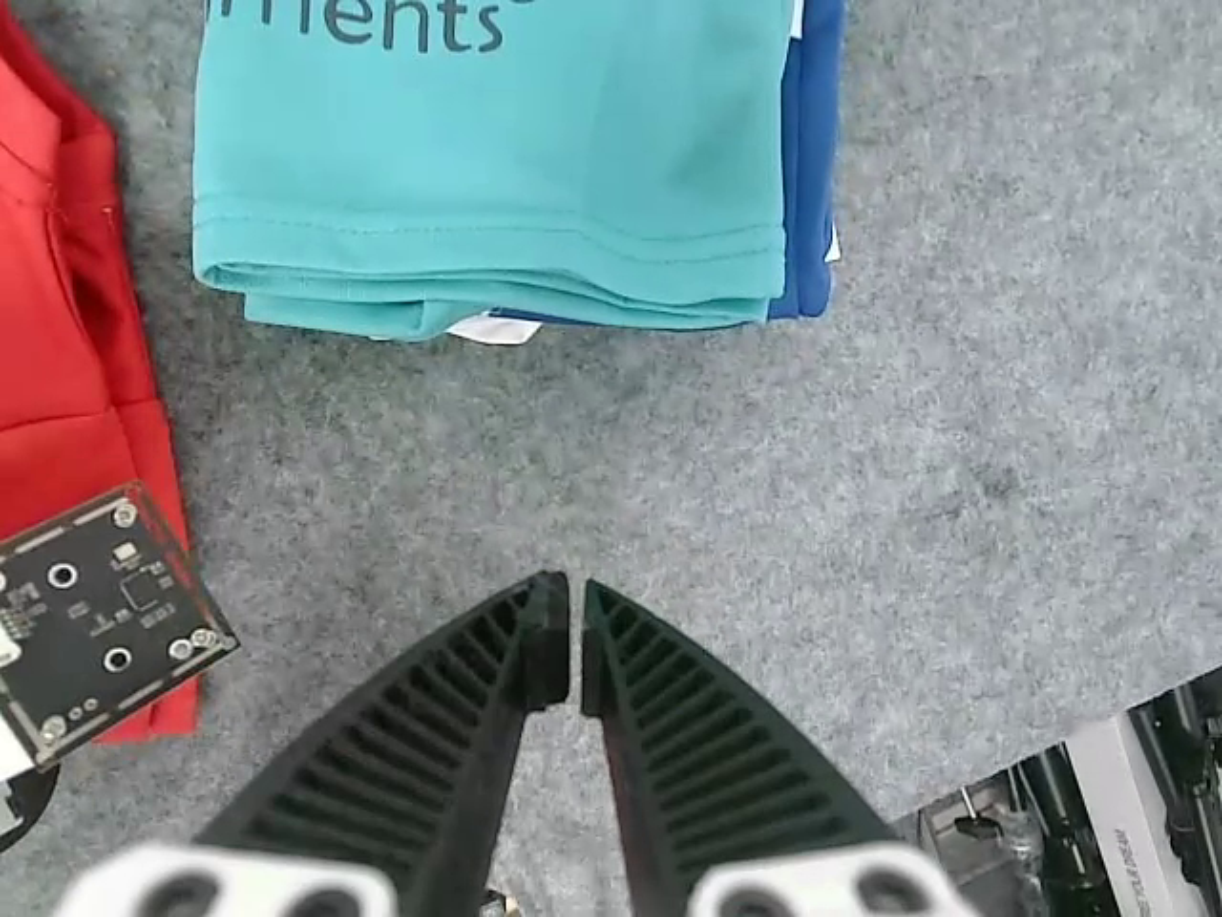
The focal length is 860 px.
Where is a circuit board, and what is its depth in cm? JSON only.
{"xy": [96, 633], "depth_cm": 17.5}
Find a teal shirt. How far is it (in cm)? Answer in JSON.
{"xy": [499, 155], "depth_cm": 21.3}
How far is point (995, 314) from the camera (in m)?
0.30
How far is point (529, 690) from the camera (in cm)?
12.1
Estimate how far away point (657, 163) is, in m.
0.21
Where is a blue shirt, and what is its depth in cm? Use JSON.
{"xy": [820, 155], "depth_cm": 22.2}
